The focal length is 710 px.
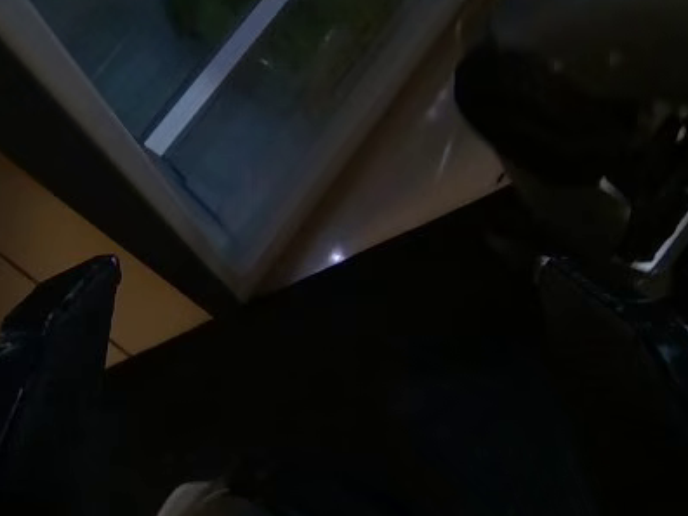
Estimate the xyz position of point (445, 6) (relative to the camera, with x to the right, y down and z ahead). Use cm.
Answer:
(9.8, -24.2, 67.2)

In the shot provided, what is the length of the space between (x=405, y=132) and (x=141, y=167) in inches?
16.90

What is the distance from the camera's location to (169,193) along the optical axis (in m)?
0.368

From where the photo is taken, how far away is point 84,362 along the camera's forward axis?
0.092 metres

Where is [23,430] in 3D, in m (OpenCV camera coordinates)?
(-0.033, 0.018, 0.072)

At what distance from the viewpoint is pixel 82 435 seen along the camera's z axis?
89 mm

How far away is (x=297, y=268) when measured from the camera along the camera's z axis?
0.657 meters

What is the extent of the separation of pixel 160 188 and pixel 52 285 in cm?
26.0

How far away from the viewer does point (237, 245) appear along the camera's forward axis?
0.568m

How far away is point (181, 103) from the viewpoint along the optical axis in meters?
0.428

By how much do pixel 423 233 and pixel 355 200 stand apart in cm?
7.1

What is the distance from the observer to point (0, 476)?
6.7cm

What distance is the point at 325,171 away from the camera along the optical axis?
62.1cm

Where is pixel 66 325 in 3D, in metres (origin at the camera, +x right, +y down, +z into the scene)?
(-0.035, 0.008, 0.087)

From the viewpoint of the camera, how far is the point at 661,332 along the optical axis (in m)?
0.086
